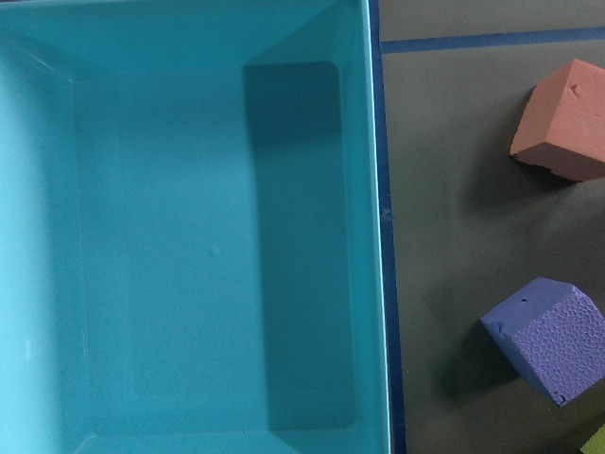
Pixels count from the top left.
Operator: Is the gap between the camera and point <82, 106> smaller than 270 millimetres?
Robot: No.
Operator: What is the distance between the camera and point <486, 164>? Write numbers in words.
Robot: Three hundred fifty-seven millimetres.
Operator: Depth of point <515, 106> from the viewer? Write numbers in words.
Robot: Three hundred fifty-six millimetres.
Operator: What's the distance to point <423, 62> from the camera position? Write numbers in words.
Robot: Three hundred fifty-seven millimetres.
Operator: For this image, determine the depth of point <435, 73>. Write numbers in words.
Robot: Three hundred fifty-seven millimetres.
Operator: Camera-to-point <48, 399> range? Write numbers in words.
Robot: Three hundred twenty-four millimetres.
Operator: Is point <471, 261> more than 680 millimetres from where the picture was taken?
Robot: No.
